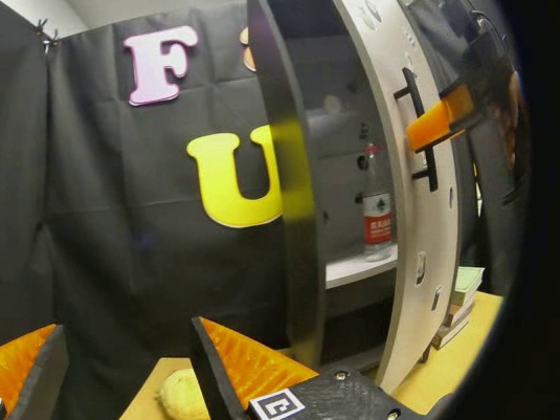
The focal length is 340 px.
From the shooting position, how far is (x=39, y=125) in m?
0.998

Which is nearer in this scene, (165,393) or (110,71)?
(165,393)

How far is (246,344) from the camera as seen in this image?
0.138 metres

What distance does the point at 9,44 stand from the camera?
83.5 centimetres

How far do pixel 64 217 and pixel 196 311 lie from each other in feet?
1.902

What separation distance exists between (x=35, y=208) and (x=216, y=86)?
32.22 inches

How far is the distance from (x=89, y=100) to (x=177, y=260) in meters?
0.764

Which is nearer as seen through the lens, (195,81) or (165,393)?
(165,393)

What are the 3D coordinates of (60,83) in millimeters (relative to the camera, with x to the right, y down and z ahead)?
(-868, -597, 1047)

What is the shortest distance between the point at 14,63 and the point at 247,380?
1.443 meters

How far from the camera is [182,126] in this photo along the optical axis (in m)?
1.036

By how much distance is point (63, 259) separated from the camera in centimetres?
93.3

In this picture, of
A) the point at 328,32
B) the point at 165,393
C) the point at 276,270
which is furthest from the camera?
the point at 276,270

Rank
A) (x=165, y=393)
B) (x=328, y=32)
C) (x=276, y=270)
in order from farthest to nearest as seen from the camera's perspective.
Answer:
(x=276, y=270)
(x=328, y=32)
(x=165, y=393)

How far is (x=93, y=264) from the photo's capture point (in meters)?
0.947

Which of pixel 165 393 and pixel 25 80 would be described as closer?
pixel 165 393

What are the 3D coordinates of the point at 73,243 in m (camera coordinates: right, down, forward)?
(-0.665, 0.147, 0.945)

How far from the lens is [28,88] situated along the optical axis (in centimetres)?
94.8

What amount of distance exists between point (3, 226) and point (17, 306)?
1.001 ft

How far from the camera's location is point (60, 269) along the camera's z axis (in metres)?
0.928

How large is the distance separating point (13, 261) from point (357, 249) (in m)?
1.013

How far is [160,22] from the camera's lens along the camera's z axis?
1114 mm

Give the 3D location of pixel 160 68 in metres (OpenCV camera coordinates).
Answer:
(-0.409, -0.595, 1.068)
